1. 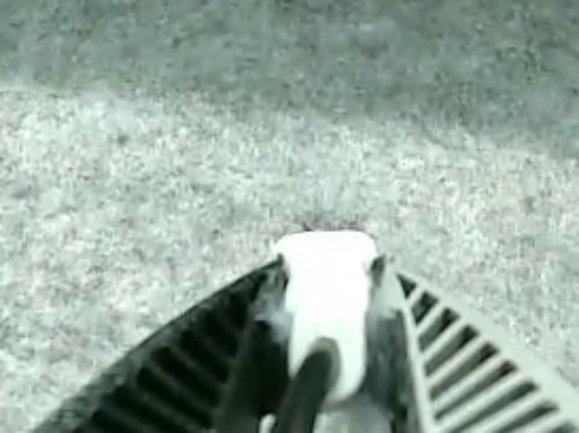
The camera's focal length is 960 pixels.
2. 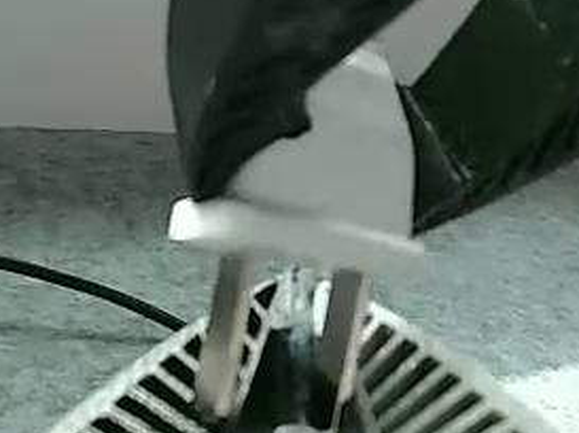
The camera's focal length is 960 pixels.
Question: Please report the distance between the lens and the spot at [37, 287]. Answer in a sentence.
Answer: From the viewpoint of this photo, the spot at [37, 287] is 307 millimeters away.

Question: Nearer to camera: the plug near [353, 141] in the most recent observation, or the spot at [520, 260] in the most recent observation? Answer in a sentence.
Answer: Between the plug near [353, 141] in the most recent observation and the spot at [520, 260] in the most recent observation, the lens is nearest to the plug near [353, 141] in the most recent observation.

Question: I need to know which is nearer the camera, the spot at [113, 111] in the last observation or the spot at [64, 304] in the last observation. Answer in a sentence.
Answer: Between the spot at [113, 111] in the last observation and the spot at [64, 304] in the last observation, the one that comes first in depth is the spot at [64, 304] in the last observation.

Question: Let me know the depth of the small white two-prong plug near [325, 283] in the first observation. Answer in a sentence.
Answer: The distance from the camera to the small white two-prong plug near [325, 283] in the first observation is 134 millimeters.

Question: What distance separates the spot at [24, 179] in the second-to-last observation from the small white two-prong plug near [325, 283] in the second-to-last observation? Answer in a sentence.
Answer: The straight-line distance between the spot at [24, 179] in the second-to-last observation and the small white two-prong plug near [325, 283] in the second-to-last observation is 100 millimeters.

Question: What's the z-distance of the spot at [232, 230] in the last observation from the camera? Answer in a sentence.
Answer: The image puts the spot at [232, 230] in the last observation at a depth of 91 millimeters.

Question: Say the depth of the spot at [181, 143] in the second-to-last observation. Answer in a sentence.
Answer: Along the camera's viewing axis, the spot at [181, 143] in the second-to-last observation is 217 millimeters out.

